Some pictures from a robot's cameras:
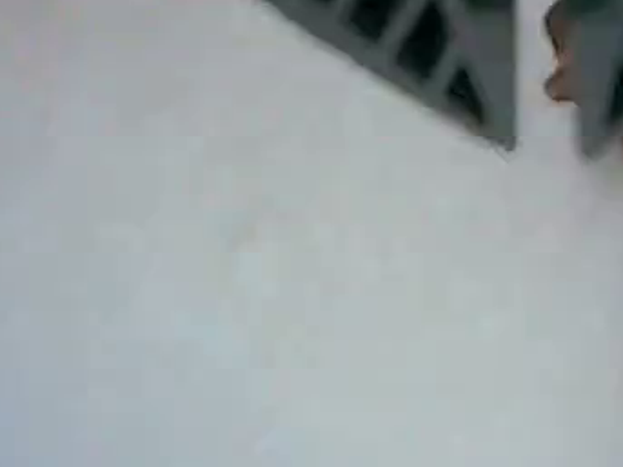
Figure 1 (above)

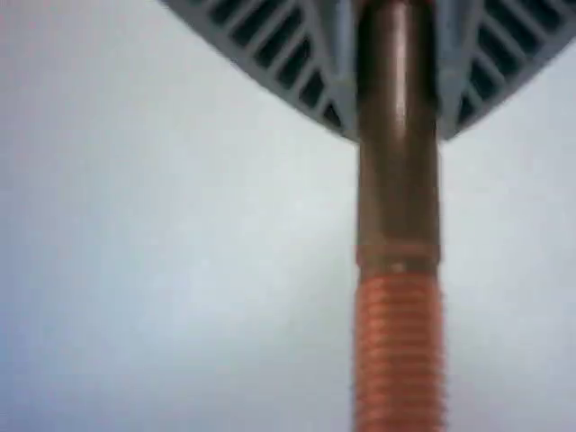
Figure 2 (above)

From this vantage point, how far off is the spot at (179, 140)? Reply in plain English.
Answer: Looking through the camera, the spot at (179, 140) is about 16.9 cm away.
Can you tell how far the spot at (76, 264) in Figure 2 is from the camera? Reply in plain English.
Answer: The distance from the camera to the spot at (76, 264) in Figure 2 is 18.7 cm.
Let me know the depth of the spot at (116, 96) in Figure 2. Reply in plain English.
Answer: The spot at (116, 96) in Figure 2 sits 15.9 cm from the camera.
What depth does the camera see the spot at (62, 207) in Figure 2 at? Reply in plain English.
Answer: Seen from the camera, the spot at (62, 207) in Figure 2 lies at a depth of 17.6 cm.
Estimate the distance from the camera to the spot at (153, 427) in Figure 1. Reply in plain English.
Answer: The distance between the camera and the spot at (153, 427) in Figure 1 comes out to 21.8 cm.
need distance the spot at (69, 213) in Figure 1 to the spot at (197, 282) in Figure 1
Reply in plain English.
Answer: The distance from the spot at (69, 213) in Figure 1 to the spot at (197, 282) in Figure 1 is 3.9 cm.
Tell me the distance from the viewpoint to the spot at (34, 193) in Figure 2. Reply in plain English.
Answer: The camera is separated from the spot at (34, 193) in Figure 2 by 17.2 cm.
